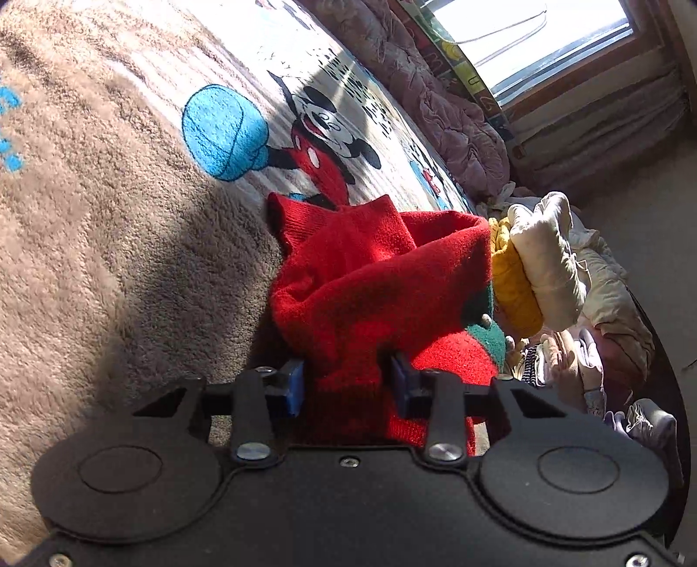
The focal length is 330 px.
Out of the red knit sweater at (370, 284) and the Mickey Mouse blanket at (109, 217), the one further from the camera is the red knit sweater.
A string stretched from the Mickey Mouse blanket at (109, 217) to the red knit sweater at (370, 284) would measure 129 millimetres.
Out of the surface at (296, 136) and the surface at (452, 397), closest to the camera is the surface at (452, 397).
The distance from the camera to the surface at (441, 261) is 180 millimetres.
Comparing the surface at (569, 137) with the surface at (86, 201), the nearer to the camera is the surface at (86, 201).
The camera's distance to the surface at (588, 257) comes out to 846 millimetres.
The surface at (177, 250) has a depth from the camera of 135 millimetres.
